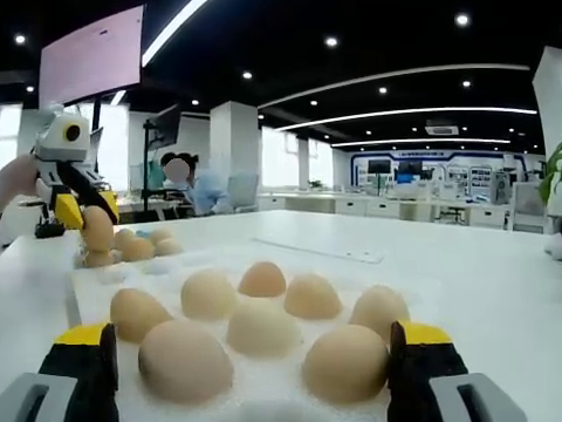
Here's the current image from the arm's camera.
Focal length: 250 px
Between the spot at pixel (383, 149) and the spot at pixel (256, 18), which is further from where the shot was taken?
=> The spot at pixel (383, 149).
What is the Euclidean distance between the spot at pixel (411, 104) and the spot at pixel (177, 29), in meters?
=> 4.63 m.
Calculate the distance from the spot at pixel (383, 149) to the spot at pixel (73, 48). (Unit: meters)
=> 7.05 m.
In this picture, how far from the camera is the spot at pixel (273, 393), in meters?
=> 0.09 m.
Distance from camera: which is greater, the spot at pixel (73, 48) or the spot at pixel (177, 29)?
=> The spot at pixel (177, 29).
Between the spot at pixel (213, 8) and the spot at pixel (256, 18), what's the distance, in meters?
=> 0.54 m.
